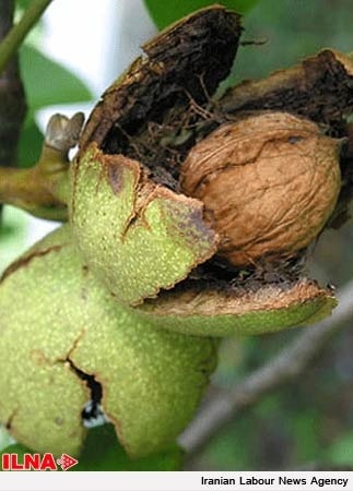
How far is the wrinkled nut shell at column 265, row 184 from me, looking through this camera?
About 13.8 inches from the camera.
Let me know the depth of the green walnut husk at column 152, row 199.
That's 13.0 inches.
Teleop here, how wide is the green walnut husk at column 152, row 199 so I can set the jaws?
The green walnut husk at column 152, row 199: about 2.4 inches.
